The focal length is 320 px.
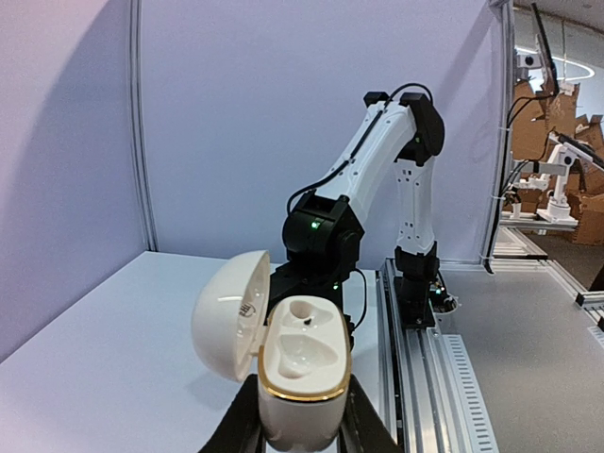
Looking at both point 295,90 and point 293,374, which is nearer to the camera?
point 293,374

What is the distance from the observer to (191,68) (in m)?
0.791

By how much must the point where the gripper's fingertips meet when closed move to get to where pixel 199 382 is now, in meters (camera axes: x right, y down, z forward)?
(-0.160, 0.206, 0.364)

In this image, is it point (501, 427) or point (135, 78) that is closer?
point (501, 427)

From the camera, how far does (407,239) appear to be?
0.571 meters

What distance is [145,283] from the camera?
75.3 centimetres

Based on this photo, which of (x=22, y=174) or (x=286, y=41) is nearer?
(x=22, y=174)

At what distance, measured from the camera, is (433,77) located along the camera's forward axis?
69.6cm

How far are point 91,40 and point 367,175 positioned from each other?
0.777m

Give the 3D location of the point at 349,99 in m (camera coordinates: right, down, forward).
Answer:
(0.126, -0.303, 0.753)

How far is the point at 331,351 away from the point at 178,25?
37.83 inches

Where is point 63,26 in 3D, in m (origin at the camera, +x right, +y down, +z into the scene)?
(-0.549, -0.455, 0.513)

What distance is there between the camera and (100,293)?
693mm

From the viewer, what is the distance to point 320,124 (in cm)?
78.5

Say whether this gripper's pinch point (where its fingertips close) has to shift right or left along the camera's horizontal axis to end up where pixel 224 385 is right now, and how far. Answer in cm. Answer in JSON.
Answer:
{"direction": "left", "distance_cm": 11.9}

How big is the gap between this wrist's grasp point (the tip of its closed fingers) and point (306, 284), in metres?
0.247

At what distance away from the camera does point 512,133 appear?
731 millimetres

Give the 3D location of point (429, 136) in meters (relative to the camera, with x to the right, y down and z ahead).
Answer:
(0.189, -0.124, 0.429)

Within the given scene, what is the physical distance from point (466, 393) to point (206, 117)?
2.853ft

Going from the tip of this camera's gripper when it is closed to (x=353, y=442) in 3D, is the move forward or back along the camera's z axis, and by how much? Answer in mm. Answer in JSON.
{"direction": "back", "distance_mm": 30}

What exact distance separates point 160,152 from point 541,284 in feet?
3.762

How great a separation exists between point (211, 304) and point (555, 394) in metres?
0.590

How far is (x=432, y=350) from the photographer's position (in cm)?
51.2

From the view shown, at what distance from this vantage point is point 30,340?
19.14 inches

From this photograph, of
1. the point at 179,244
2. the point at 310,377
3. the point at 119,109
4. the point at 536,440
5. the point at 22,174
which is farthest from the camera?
the point at 179,244

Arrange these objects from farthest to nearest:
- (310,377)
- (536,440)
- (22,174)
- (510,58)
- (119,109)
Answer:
1. (119,109)
2. (510,58)
3. (22,174)
4. (536,440)
5. (310,377)

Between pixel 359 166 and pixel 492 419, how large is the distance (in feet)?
1.359
